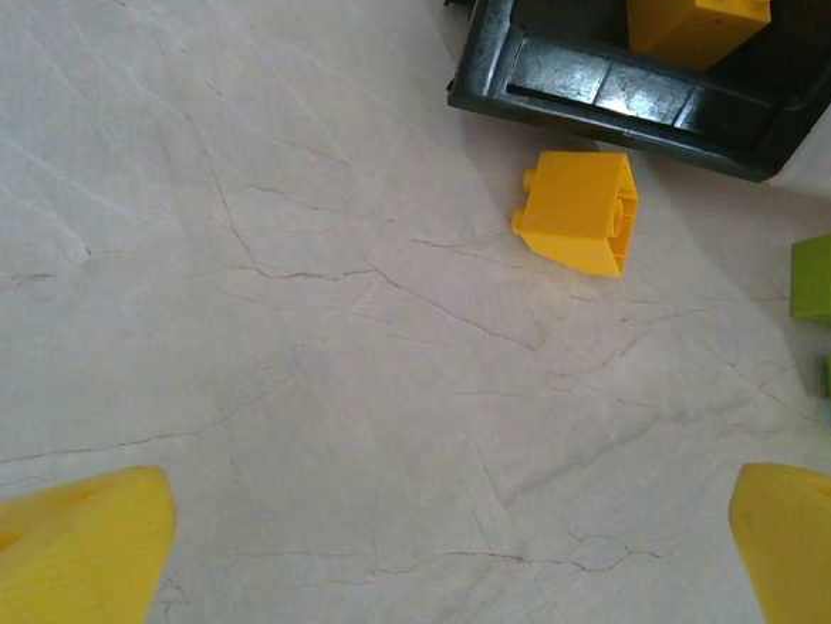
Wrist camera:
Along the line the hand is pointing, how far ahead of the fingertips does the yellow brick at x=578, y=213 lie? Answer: 10.0 centimetres
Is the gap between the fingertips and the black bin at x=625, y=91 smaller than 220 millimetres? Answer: Yes
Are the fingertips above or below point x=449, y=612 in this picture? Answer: Above
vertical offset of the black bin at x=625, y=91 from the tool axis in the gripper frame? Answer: Up by 5.0 centimetres
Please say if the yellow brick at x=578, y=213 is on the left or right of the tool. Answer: Right
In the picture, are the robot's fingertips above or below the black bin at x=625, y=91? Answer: Below
